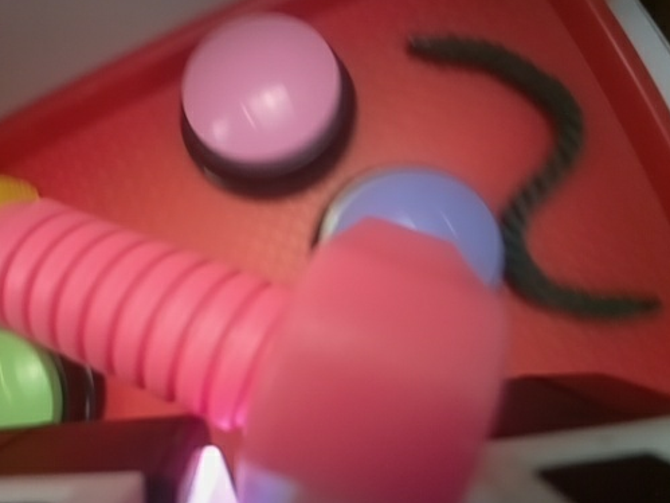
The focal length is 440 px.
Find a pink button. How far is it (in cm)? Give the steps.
Position in the image: (262, 81)
Endpoints: (181, 91), (341, 91)
Apparent size = 341 - 181 = 160 px
Actual size: about 7.1 cm
Depth = focal length * actual size / apparent size = 440 * 7.1 / 160 = 19.5 cm
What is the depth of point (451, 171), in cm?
21.4
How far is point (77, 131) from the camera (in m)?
0.234
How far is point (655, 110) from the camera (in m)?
0.194
